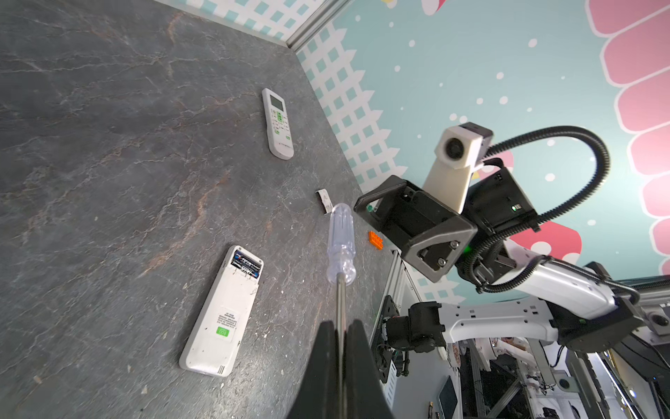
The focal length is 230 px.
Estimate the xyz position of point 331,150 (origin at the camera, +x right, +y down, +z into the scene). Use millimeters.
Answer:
(-24, -145, 691)

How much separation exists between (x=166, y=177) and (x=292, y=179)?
236 millimetres

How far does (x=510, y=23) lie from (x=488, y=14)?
0.181 ft

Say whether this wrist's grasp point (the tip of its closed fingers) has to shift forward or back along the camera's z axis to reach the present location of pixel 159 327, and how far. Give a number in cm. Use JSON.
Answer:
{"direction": "forward", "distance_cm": 14.5}

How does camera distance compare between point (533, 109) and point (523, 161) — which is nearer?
point (533, 109)

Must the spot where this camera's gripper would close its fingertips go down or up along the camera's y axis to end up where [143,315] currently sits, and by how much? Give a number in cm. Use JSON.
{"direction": "down", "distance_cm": 5.4}

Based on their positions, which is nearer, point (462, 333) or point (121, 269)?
point (121, 269)

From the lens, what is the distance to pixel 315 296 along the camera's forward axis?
0.438 meters

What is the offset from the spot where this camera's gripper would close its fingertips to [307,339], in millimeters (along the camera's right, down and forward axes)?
(-52, 162, 295)

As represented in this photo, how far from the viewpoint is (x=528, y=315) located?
0.425 m

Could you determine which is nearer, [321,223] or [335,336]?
[335,336]

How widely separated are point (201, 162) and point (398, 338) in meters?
0.528

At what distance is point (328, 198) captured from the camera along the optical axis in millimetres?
574

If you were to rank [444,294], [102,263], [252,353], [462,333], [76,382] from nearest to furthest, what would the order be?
1. [76,382]
2. [102,263]
3. [252,353]
4. [462,333]
5. [444,294]

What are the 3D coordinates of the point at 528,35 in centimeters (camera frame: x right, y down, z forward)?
(44.0, -36.4, 54.3)

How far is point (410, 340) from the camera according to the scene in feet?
1.737

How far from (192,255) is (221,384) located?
0.467 feet

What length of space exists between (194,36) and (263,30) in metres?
0.278

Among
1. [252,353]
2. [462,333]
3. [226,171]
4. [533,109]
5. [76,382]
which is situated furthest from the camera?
[533,109]

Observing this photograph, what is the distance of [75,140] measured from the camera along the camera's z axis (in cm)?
23.3

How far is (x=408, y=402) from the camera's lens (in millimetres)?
572

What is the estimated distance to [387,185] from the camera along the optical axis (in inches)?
10.24

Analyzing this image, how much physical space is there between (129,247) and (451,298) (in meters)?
0.911

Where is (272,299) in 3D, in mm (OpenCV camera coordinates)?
(-103, 139, 359)

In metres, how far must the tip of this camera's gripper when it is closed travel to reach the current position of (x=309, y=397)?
0.036

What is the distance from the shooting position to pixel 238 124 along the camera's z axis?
421 millimetres

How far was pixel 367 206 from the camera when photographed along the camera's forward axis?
0.798 feet
